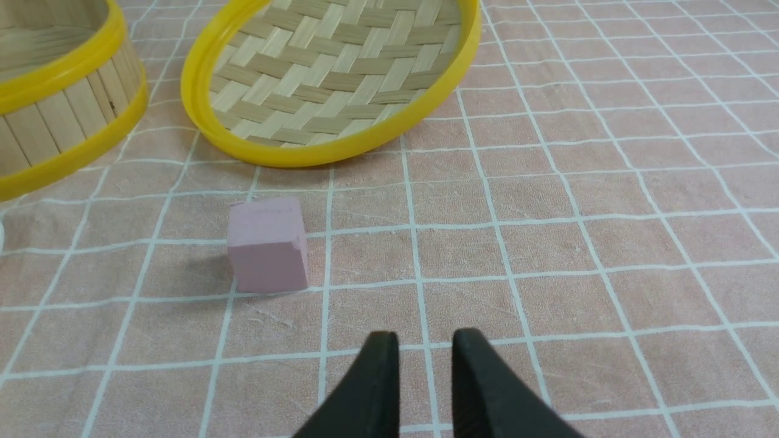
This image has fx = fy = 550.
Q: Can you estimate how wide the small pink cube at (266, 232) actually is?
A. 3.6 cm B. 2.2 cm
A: A
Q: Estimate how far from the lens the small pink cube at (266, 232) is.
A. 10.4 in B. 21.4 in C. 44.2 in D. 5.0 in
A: A
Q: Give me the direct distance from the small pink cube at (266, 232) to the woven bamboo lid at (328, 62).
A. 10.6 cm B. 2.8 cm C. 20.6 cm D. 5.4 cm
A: C
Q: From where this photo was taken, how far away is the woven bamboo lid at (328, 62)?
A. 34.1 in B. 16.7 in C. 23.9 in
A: B
